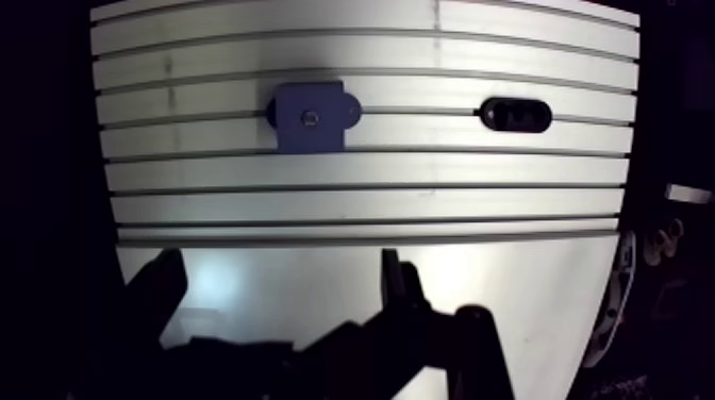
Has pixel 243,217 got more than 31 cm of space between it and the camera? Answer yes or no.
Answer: Yes.
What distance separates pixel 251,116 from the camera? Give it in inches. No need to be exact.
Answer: Around 20 in.
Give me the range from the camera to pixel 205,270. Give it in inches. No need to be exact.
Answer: Around 22 in.
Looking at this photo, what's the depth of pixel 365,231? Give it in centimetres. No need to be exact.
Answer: Around 56 cm.
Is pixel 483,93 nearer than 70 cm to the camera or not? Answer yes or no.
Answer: Yes.
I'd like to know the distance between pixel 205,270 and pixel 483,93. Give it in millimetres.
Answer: Around 457 mm.
